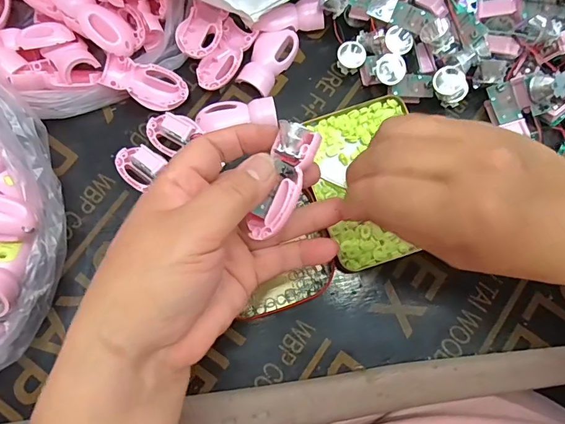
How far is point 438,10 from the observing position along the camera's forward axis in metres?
0.339

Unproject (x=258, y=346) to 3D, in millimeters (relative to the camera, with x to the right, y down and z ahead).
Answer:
(-19, 102, 324)

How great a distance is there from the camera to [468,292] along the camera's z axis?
0.333m

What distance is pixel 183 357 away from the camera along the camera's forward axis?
20.8cm

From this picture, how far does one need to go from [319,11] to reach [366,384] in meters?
0.301

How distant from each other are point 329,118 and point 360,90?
4.4 centimetres

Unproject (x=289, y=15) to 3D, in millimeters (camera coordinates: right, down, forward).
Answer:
(6, -169, 367)

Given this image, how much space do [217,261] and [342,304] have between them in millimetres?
157

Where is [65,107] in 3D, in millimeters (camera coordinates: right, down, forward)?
(-175, -84, 343)

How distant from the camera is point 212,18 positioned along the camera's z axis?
36.4 centimetres

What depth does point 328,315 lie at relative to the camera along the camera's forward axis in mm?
329

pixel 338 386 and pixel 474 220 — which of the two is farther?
pixel 338 386

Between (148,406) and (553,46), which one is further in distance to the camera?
(553,46)

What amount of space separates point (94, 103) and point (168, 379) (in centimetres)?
23.8

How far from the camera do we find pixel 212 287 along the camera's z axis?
20.2cm

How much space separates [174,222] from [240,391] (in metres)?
0.176

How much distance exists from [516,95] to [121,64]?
0.322 metres

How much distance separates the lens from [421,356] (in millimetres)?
323

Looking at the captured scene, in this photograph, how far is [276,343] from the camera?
325 mm

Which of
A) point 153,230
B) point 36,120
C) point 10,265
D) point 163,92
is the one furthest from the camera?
point 163,92

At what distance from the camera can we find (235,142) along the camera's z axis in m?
0.254

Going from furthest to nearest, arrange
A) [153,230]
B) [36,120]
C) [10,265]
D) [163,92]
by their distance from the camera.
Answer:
[163,92] → [36,120] → [10,265] → [153,230]

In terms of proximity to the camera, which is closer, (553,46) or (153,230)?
(153,230)
